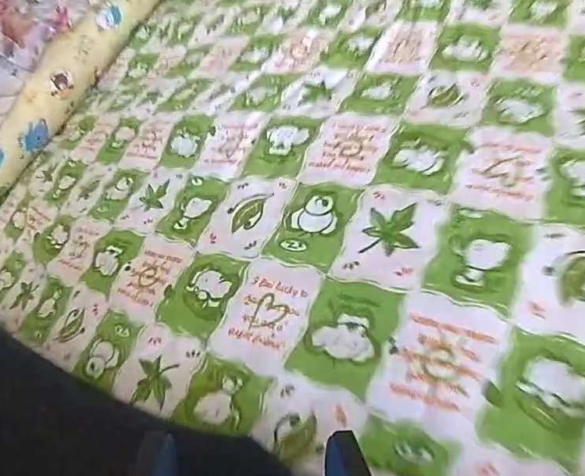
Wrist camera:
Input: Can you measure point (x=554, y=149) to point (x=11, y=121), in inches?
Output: about 16.8 in
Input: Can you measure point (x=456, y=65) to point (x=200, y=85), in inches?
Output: about 7.4 in
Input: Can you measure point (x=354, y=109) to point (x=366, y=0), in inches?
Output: about 4.9 in
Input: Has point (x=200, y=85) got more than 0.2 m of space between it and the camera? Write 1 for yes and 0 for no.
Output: 1
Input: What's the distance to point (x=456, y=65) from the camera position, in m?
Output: about 0.254 m
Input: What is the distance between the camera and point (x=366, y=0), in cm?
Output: about 32.4 cm
